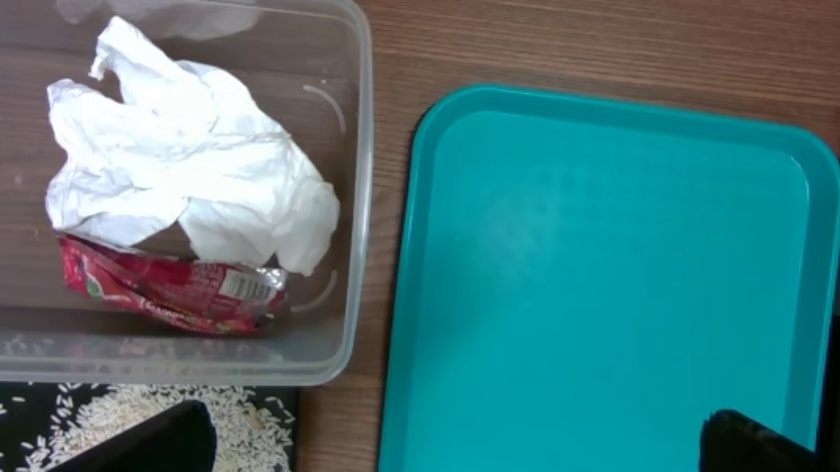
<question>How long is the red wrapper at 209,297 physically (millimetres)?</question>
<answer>122 millimetres</answer>
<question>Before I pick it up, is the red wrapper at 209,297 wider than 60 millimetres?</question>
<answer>no</answer>
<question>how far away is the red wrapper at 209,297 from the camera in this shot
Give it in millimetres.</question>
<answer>307 millimetres</answer>
